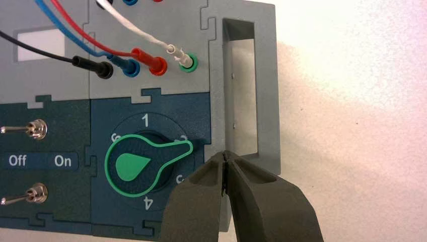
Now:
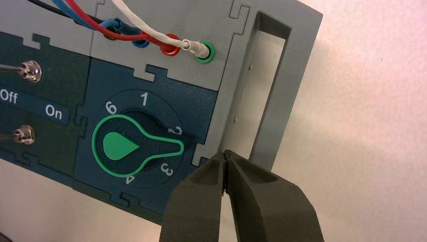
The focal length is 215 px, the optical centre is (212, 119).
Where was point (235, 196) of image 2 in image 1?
on the gripper
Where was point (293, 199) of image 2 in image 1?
on the gripper
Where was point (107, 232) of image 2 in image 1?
out of view
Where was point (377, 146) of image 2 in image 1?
out of view
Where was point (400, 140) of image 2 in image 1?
out of view
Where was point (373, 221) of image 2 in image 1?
out of view
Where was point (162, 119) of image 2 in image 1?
moved
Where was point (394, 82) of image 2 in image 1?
[319, 208]
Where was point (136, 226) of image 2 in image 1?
out of view
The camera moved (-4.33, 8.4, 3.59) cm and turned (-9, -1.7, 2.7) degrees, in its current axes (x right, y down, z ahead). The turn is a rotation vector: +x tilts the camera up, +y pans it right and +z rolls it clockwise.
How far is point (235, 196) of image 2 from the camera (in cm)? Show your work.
Match in image 1: it moves with the camera, so can't triangulate
Depth: about 11.0 cm
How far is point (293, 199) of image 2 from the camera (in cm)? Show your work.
Match in image 1: it moves with the camera, so can't triangulate
Depth: about 7.5 cm
